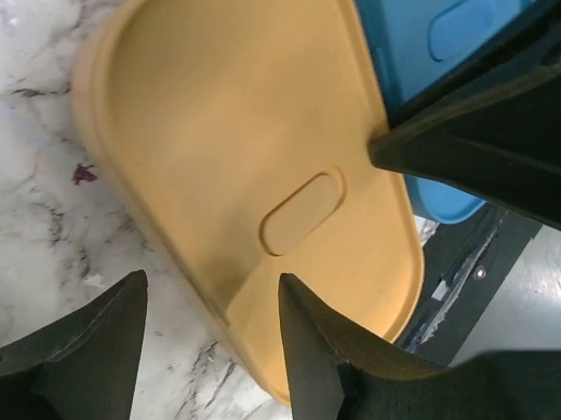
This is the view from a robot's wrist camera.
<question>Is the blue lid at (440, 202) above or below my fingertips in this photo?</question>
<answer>Above</answer>
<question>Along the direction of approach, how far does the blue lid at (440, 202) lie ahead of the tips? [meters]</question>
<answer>0.067 meters</answer>
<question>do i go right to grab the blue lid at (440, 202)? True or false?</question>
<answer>True</answer>
